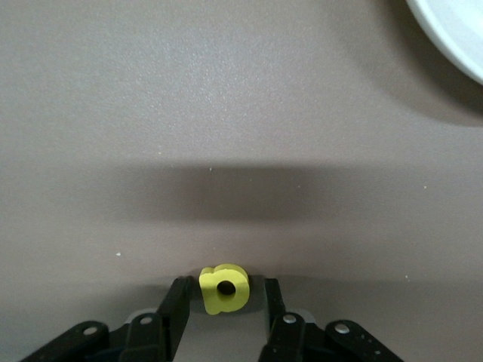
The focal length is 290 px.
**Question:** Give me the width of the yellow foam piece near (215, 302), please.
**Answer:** 2.4 centimeters

